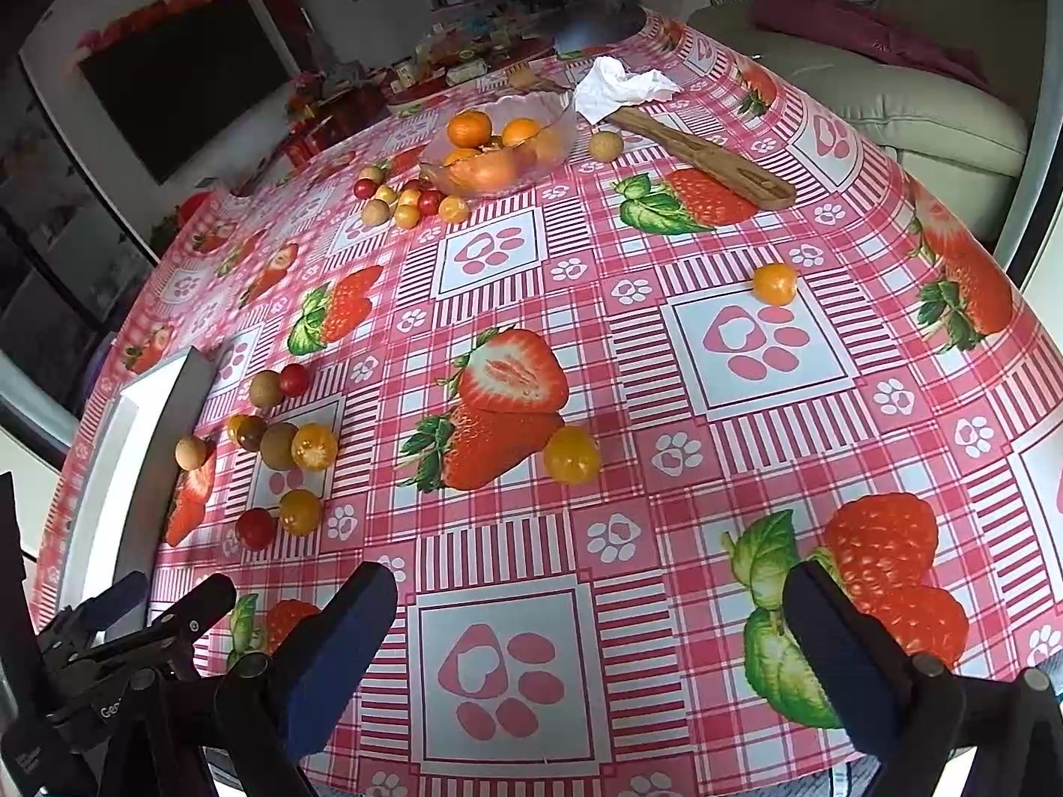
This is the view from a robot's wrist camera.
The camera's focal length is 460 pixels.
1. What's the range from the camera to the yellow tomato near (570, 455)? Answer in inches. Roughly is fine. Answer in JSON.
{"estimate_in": 7}
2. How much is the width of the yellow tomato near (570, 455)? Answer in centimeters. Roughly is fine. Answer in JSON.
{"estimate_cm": 2}
